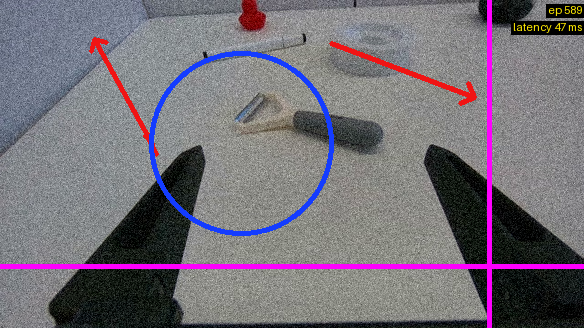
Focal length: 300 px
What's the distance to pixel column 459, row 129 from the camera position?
11.2 inches

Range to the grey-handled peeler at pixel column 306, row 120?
11.1 inches

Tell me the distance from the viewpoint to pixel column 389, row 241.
7.8 inches

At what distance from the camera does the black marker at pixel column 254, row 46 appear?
17.1 inches

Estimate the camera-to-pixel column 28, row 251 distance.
8.2 inches

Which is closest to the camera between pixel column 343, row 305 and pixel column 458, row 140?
pixel column 343, row 305

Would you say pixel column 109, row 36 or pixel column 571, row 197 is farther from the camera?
pixel column 109, row 36

